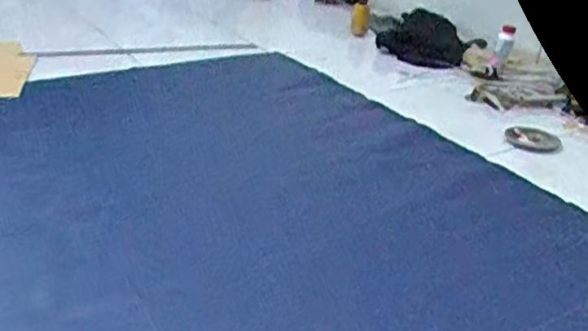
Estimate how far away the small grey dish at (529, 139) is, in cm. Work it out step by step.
Endpoints: (504, 134), (562, 145)
Physical size ≈ 13.1 cm
Size in the image = sqrt((562 - 504)^2 + (145 - 134)^2) = 59 px
Focal length ≈ 610 px
Distance = focal length * physical size / size in the image = 610 * 13.1 / 59 = 135.4 cm
